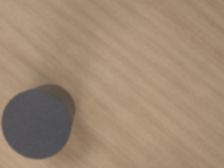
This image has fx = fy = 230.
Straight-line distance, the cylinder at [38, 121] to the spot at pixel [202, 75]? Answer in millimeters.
143 mm
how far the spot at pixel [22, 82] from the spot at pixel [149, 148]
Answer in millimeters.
129 mm
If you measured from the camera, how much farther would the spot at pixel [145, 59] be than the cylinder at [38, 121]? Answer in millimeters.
70 mm
